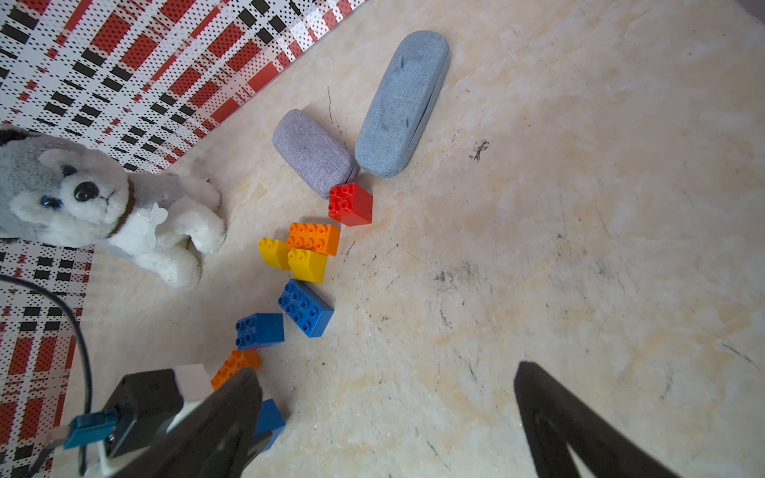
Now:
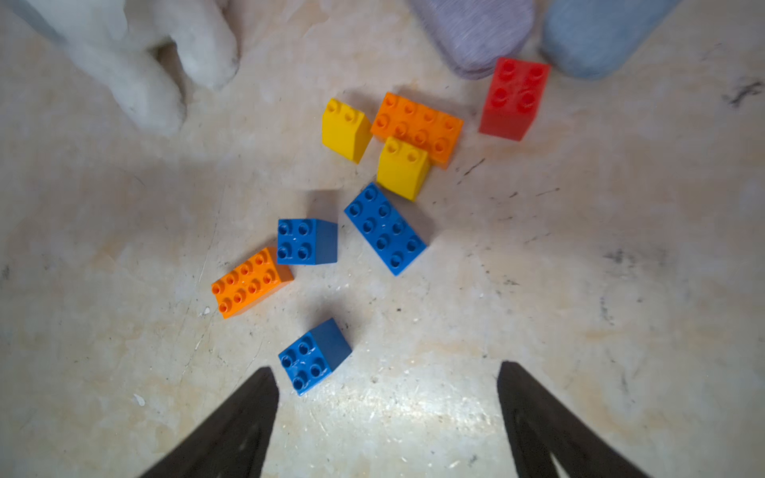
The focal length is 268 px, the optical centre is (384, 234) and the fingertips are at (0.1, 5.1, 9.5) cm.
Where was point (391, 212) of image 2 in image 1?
[300, 295]
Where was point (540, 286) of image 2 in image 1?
[402, 315]
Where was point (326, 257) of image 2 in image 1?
[267, 338]
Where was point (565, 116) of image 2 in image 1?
[391, 199]
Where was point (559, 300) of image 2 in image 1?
[415, 321]
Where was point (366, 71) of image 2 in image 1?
[288, 213]
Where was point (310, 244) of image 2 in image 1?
[253, 331]
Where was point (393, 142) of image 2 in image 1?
[292, 251]
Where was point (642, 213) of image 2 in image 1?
[448, 242]
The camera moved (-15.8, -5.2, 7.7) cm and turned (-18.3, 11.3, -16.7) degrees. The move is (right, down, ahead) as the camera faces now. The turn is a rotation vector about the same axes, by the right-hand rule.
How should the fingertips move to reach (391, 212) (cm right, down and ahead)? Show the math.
In image 1: (300, 295)
Lens distortion: small
With the camera's turn undone = (300, 295) rotated by (18.3, -11.3, 16.7) degrees = (236, 174)
Disparity in x = 236 - 391 = -155 px
Pixels from centre = 236 - 384 = -148 px
Depth = (focal length * move right - pixels from centre * move ahead) / disparity = (268 * (-15.8) - (-148) * 7.7) / (-155) = (-4234.4 - (-1139.6)) / (-155) = -3094.8 / (-155) = 20.0 cm
Right of the camera = (x - centre x) * depth / focal length = (391 - 384) * 20.0 / 268 = 0.5 cm
Down from the camera = (y - centre y) * depth / focal length = (212 - 234) * 20.0 / 268 = -1.6 cm
Offset = (right, down, depth) - fingertips = (0.5, -1.6, 20.0) - (0.1, 5.1, 9.5) = (0.4, -6.7, 10.5) cm
If I closed now, would that point be between the fingertips? no
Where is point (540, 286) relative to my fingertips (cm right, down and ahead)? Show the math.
In image 1: (402, 315)
Lens distortion: small
With the camera's turn undone = (402, 315) rotated by (18.3, -11.3, 16.7) degrees = (338, 222)
Disparity in x = 338 - 540 = -202 px
Pixels from centre = 338 - 384 = -46 px
Depth = (focal length * move right - pixels from centre * move ahead) / disparity = (268 * (-15.8) - (-46) * 7.7) / (-202) = (-4234.4 - (-354.2)) / (-202) = -3880.2 / (-202) = 19.2 cm
Right of the camera ≈ 11.2 cm
Down from the camera ≈ 3.5 cm
Offset = (right, down, depth) - fingertips = (11.2, 3.5, 19.2) - (0.1, 5.1, 9.5) = (11.1, -1.6, 9.7) cm
If I closed now, would that point be between the fingertips? no
